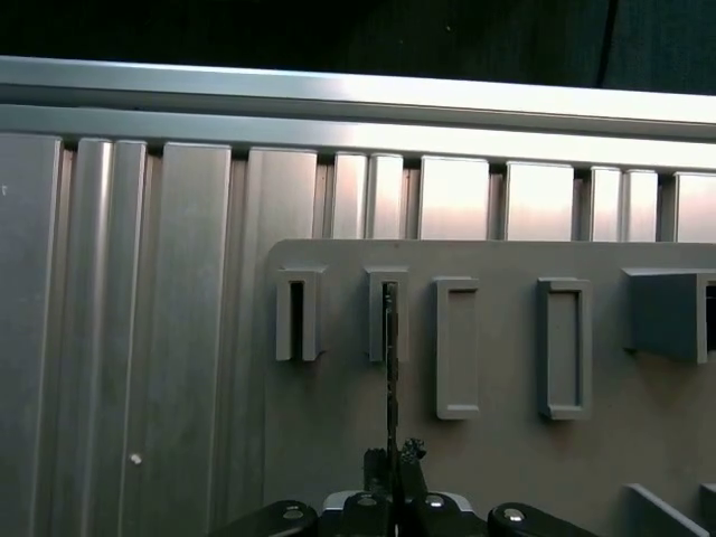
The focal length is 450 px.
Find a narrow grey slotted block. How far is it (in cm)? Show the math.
Pixel: (669, 308)
Edges: (670, 270), (670, 357)
Apparent size = 357 - 270 = 87 px
True size ~ 3.4 cm
Depth = focal length * true size / apparent size = 450 * 3.4 / 87 = 17.6 cm
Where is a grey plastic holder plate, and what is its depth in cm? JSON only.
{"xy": [530, 403], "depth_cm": 19.4}
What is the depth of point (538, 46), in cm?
102.3
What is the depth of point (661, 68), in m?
1.04
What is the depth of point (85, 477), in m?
0.20
